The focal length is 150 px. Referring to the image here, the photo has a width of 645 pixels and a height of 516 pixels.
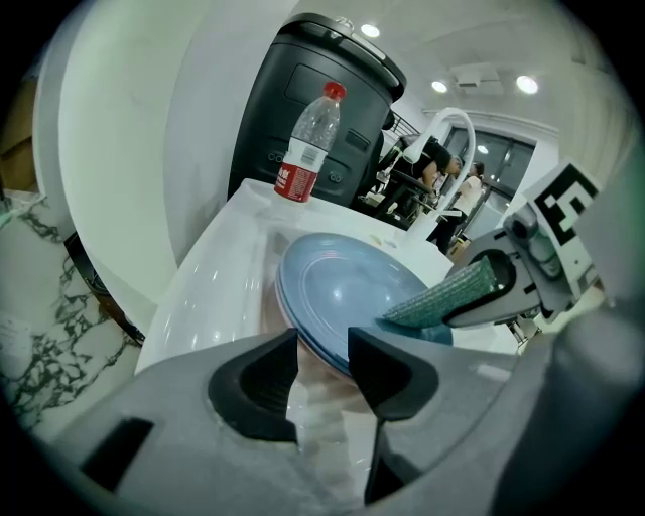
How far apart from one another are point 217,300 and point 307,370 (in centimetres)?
9.2

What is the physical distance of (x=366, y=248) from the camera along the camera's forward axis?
284mm

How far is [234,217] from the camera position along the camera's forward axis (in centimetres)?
18.1

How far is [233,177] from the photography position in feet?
1.429

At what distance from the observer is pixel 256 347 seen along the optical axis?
2.95 inches

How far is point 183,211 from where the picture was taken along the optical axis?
0.474 ft

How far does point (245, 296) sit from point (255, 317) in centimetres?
2.0

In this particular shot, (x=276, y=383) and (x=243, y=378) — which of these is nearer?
(x=243, y=378)

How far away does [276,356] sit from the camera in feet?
0.258

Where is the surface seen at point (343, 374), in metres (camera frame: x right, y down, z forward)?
(0.016, 0.096, 0.103)

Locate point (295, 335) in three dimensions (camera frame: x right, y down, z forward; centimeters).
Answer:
(-2.0, 5.9, 10.2)

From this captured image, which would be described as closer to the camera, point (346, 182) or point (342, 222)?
point (342, 222)

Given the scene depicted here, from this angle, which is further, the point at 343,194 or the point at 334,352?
the point at 343,194

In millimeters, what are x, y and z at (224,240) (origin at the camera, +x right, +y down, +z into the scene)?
(-105, -15, 145)

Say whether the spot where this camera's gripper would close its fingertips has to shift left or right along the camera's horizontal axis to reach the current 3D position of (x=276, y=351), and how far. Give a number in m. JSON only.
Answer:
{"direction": "left", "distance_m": 0.035}

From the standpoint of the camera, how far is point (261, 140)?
1.280ft

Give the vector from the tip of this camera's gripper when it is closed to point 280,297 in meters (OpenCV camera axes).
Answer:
(-0.044, -0.016, 0.015)

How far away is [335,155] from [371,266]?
448 millimetres

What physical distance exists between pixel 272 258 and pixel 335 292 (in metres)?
0.090

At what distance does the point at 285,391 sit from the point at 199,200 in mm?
255

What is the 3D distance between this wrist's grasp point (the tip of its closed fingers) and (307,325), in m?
0.020

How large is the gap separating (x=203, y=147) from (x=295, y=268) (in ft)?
0.658

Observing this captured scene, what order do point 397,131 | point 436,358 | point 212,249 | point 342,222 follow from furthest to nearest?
point 397,131, point 342,222, point 212,249, point 436,358

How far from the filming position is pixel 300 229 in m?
0.256

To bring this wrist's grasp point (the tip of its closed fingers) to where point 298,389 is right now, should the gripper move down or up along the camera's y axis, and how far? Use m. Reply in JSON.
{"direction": "down", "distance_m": 0.049}

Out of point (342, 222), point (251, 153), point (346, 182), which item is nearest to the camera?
point (342, 222)

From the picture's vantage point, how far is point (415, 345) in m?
0.066
